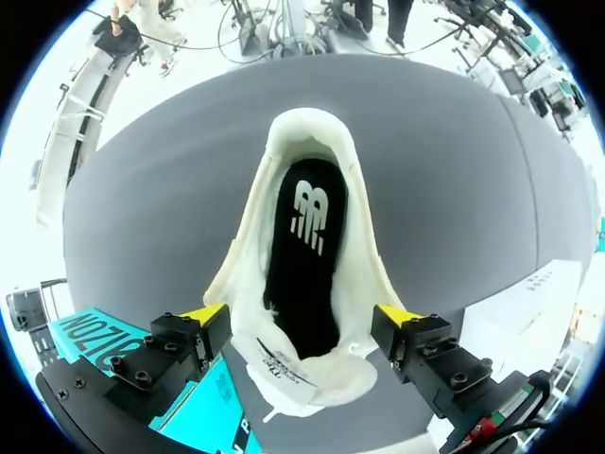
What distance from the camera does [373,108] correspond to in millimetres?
199

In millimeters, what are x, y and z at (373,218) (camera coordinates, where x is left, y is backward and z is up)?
(-73, -199, 14)

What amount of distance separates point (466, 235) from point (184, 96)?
45.3cm

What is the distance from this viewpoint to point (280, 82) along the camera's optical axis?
0.208 meters

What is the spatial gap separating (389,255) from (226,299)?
164 millimetres

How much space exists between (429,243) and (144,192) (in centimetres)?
38.7

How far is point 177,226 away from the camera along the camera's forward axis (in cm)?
21.6

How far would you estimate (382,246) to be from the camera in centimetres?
19.8

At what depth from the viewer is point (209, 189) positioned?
21.3 cm

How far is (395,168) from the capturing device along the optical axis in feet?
0.647

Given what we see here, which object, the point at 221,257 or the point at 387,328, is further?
the point at 221,257

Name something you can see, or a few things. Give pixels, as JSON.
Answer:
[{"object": "black insole", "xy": [304, 246]}, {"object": "tongue", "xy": [294, 374]}]

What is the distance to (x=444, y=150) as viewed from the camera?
7.56 inches

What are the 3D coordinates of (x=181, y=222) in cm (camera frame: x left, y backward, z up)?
(15.1, -21.6, 1.2)

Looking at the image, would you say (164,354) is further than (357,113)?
No

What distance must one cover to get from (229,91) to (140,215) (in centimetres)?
22.1

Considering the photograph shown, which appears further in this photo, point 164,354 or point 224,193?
point 224,193

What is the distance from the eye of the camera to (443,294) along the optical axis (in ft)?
0.627
